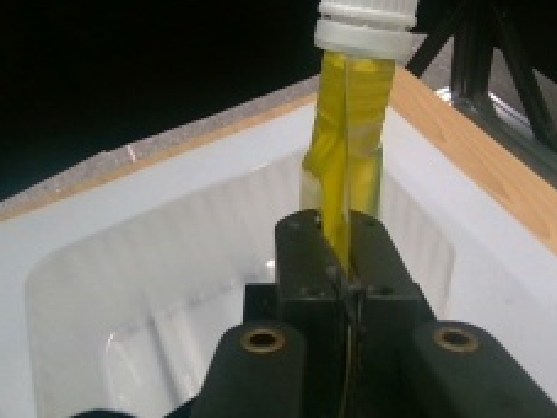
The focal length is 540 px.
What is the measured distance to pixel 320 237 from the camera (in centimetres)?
10.3

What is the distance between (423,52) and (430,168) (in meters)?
1.139

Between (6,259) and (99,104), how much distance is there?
2.954 feet

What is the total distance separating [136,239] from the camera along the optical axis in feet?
1.167

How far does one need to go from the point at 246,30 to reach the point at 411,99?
871 millimetres

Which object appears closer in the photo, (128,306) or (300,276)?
(300,276)

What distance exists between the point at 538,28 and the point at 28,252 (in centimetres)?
126.9

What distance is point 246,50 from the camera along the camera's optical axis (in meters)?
1.386

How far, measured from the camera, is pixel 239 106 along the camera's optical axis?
162.2 cm

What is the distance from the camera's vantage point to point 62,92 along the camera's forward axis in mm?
1240

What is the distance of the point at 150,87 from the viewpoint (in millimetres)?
1337

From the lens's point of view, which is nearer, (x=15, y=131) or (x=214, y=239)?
(x=214, y=239)

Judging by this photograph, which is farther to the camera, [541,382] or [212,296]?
[212,296]

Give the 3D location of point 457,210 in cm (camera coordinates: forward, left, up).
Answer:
(43.1, -14.5, -0.1)

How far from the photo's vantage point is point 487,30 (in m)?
1.435

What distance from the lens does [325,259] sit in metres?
0.092

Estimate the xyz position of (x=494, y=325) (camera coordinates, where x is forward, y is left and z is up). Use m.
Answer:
(0.354, -0.144, -0.078)
